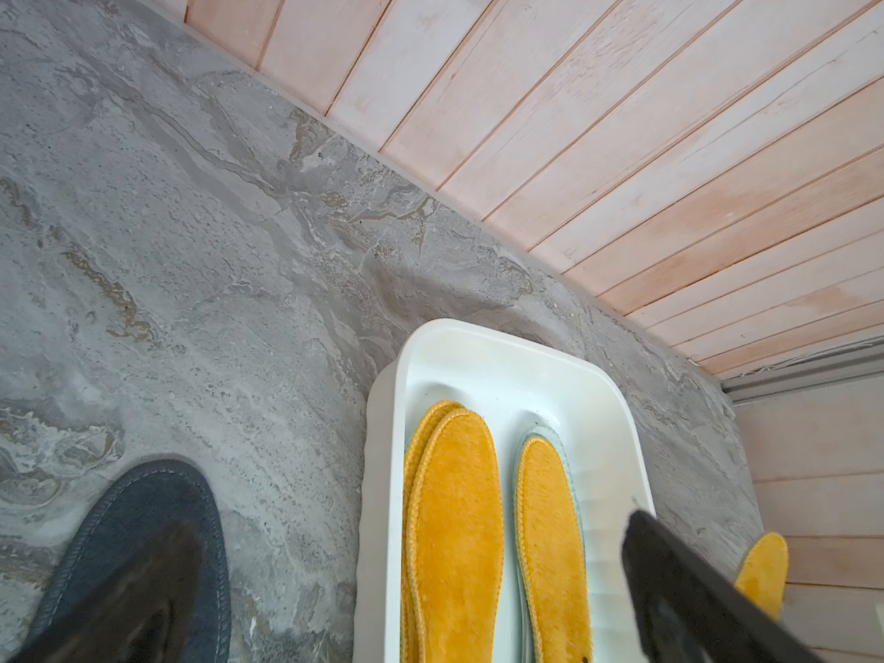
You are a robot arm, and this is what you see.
What planar nudge makes the fingers point straight at the yellow insole seen at (547, 535)? [centimetres] Roughly is fine. Spell it out.
Right by eleven centimetres / down by twenty-two centimetres.
how far left-right is the white storage box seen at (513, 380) relative to the hand
[centimetres] Roughly is fine. Spell it out.
Right by nine centimetres.
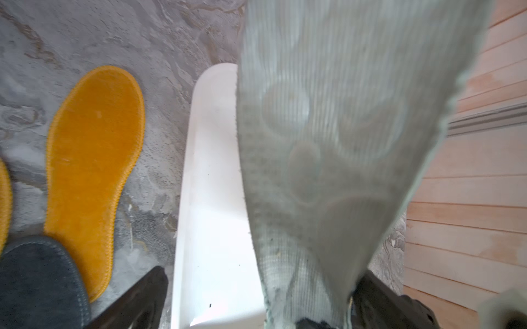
What planar nudge makes the fingers point straight at the fuzzy yellow insole seen at (97, 126)? [centimetres] Roughly is fine. Spell it out.
Left by seventeen centimetres / up by four centimetres.
